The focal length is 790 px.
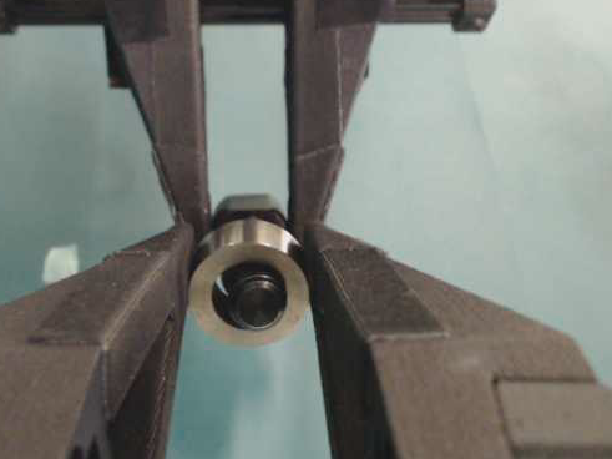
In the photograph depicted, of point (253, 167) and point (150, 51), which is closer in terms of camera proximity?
point (150, 51)

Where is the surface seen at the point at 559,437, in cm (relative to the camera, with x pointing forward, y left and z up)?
(7.2, -2.3, -1.9)

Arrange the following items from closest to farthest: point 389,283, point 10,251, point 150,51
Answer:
point 389,283
point 150,51
point 10,251

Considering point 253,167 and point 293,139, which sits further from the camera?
point 253,167

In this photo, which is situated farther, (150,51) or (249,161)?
(249,161)

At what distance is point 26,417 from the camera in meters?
0.073

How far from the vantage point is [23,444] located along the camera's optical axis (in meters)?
0.070

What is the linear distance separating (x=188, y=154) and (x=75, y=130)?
0.162m

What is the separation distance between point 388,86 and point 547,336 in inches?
11.48

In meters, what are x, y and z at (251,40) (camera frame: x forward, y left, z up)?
(0.359, 0.025, 0.086)

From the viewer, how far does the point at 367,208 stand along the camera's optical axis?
0.322 meters

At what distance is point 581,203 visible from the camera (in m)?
0.357

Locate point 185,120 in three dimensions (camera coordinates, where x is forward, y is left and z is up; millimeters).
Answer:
(160, 25, 22)

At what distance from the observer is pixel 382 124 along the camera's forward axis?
35.3cm

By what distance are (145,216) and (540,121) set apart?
0.199 m

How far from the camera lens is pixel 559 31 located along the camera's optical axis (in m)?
0.430

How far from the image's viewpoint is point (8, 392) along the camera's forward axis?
0.249ft

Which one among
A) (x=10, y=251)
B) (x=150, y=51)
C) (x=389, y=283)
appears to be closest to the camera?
(x=389, y=283)

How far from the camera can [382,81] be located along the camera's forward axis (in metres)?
0.368

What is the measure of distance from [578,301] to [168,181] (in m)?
0.216

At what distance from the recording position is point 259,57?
0.354m

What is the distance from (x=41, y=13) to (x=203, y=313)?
0.083m

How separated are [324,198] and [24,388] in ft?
0.328
